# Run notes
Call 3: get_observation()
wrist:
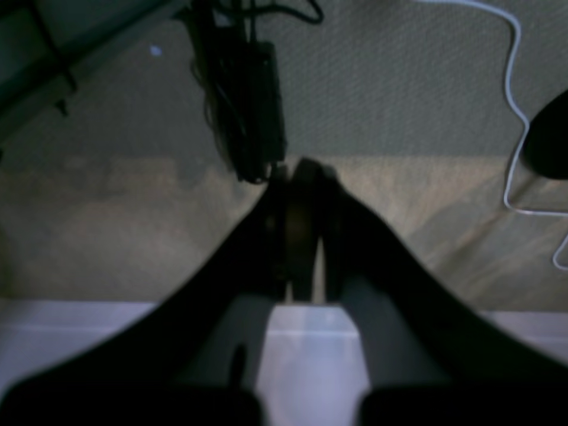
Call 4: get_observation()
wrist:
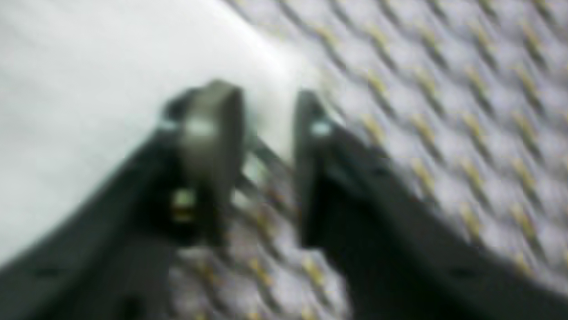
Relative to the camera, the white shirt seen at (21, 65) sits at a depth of 7.3 inches.
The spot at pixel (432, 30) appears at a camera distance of 8.1 inches.
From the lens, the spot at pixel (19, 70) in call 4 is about 7.3 inches away.
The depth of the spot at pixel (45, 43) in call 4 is 7.4 inches.
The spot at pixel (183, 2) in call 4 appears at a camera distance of 7.6 inches.
